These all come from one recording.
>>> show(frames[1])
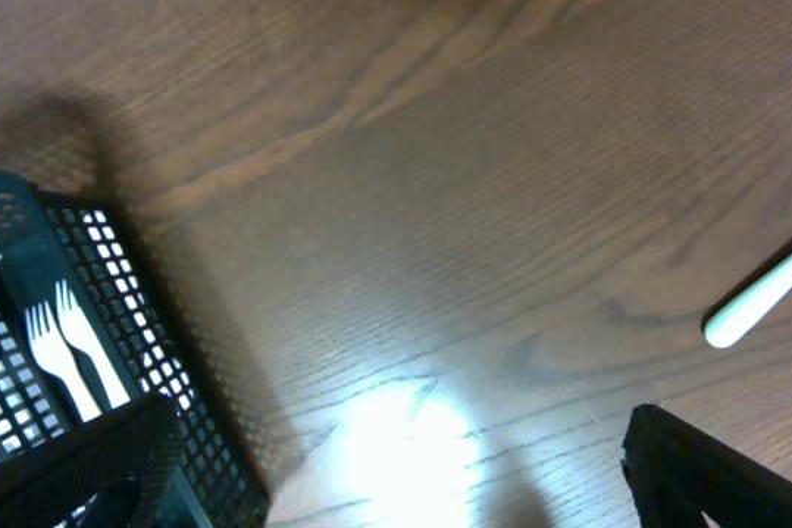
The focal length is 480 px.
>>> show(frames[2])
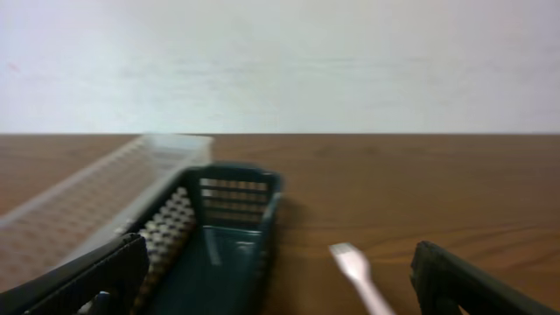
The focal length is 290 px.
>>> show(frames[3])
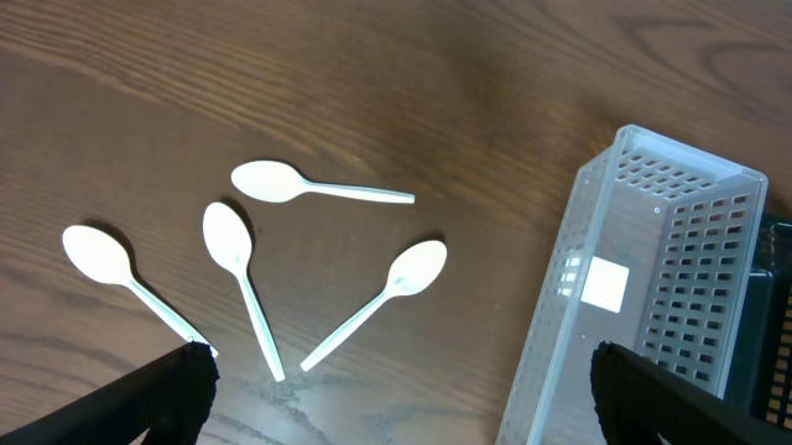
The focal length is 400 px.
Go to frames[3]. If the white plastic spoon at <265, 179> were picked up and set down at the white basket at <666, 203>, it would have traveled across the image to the right.
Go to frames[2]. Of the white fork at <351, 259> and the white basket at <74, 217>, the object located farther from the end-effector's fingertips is the white basket.
